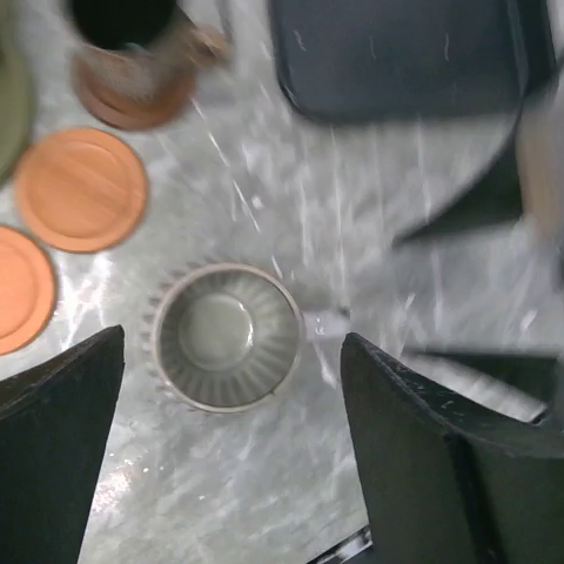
With respect to the fingers, the black tray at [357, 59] is located on the right.
Seen from the camera, the black tray lies at a depth of 14.6 inches.
